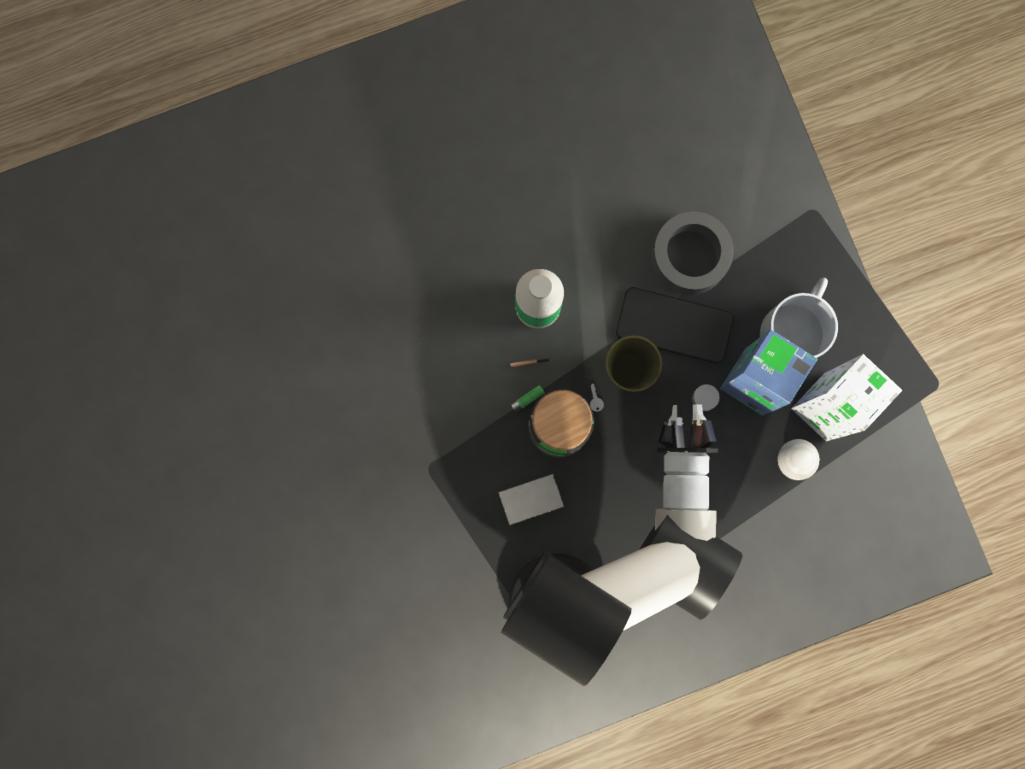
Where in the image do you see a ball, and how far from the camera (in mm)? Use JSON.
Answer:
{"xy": [798, 459], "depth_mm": 1861}

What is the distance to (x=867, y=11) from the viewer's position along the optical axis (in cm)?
277.7

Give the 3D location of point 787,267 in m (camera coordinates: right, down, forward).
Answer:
(0.395, -0.168, 1.947)

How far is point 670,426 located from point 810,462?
0.673 ft

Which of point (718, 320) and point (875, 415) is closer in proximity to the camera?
point (875, 415)

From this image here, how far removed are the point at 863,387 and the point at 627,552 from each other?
0.412m

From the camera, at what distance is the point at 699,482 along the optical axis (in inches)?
69.60

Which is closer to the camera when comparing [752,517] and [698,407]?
[698,407]

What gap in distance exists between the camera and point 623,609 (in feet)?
5.015

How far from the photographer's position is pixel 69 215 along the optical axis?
6.410 feet

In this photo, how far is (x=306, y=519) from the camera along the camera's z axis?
1908 mm

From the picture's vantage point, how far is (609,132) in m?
1.969

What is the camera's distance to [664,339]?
1.927 m

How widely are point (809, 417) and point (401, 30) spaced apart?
0.813 meters

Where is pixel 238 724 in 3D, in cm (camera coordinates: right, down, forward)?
(-38.0, 47.1, 187.7)

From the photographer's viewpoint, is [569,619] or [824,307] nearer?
[569,619]

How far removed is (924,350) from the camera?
2702mm

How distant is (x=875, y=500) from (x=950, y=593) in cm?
85.1
